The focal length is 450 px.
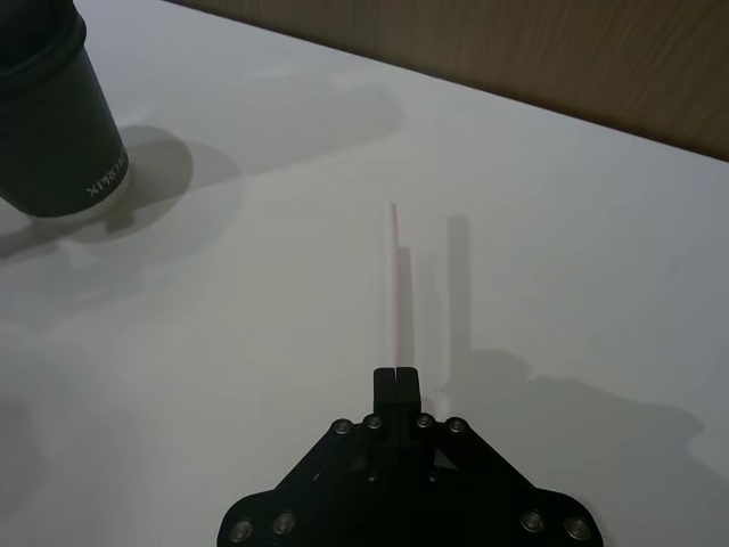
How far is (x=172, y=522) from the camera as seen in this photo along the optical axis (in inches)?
6.83

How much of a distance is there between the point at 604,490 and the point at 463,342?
0.08m

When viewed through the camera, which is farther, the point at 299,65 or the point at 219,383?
the point at 299,65

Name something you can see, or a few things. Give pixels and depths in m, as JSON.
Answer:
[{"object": "straw", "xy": [395, 286], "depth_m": 0.230}]

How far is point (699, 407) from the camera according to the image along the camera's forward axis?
0.20 metres

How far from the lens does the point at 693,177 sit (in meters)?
0.28

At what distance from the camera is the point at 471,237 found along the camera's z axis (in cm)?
25.2

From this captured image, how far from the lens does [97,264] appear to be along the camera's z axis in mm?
235

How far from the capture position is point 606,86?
0.28 metres

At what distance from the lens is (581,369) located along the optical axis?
0.21 metres

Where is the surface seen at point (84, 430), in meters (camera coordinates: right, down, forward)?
(-0.122, 0.068, 0.191)

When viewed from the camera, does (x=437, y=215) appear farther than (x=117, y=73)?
No

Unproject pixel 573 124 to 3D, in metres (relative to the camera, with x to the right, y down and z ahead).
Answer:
(0.140, -0.101, 0.301)

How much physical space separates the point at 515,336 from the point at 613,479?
0.07 metres

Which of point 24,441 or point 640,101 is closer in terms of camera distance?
point 24,441

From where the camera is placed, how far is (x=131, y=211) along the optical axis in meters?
0.25

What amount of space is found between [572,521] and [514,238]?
173 mm

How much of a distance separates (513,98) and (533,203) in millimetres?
99
